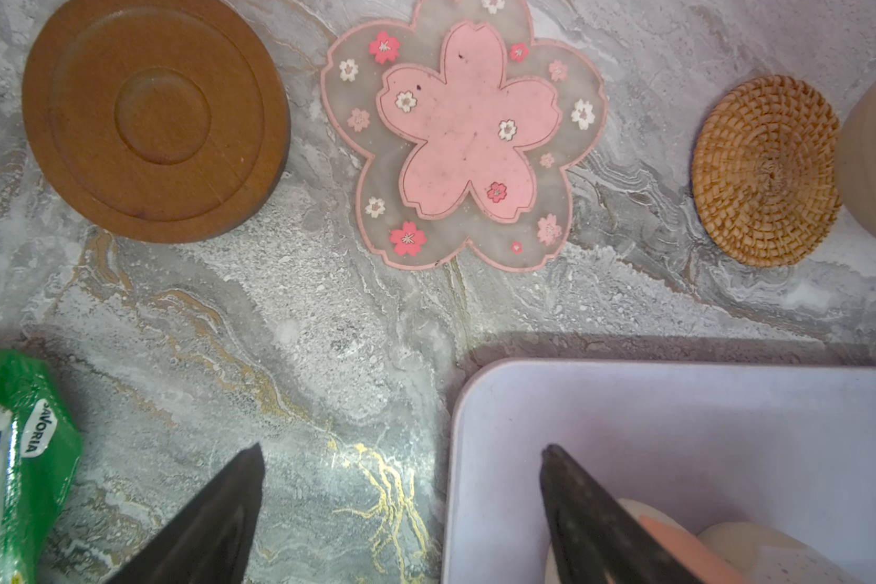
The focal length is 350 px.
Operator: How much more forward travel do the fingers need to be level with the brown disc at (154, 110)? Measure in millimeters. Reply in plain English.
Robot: The approach-axis offset between the TCP and the brown disc at (154, 110) is 111 millimeters.
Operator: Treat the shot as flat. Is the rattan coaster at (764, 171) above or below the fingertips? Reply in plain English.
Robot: The rattan coaster at (764, 171) appears above the fingertips in the shot.
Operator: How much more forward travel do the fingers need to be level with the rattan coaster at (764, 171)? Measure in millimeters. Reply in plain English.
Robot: The approach-axis offset between the TCP and the rattan coaster at (764, 171) is 152 millimeters.
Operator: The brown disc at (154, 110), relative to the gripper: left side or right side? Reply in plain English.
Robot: To center on the brown disc at (154, 110), the arm must translate left.
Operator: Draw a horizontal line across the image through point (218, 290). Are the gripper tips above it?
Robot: No.
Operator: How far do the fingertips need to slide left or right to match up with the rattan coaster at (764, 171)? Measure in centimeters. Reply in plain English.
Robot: The arm's lateral step to align the jaws with the rattan coaster at (764, 171) is 22.0 centimeters to the right.
